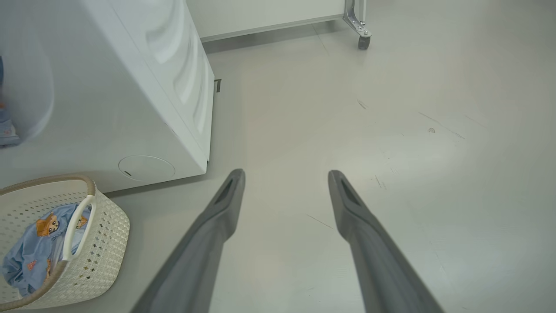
Prompt: I need to know: is the machine at (130,108) over 50 cm from the camera? Write 1 for yes and 0 for no.
Response: 0

Prompt: I'd like the distance from the camera to point (190,154). [cm]
Response: 46.5 cm

Prompt: Measure how far the machine at (130,108) and point (148,258) are from each other. [cm]
Response: 31.6 cm

Prompt: Quick one: point (363,107) or point (463,195), which is farther out from the camera?
Response: point (363,107)

Prompt: how far away is point (107,255) from the camera in this shot
[cm]
Response: 39.8 cm

Prompt: Point (107,255) from point (286,67), distance, in cm?
Response: 78.0 cm

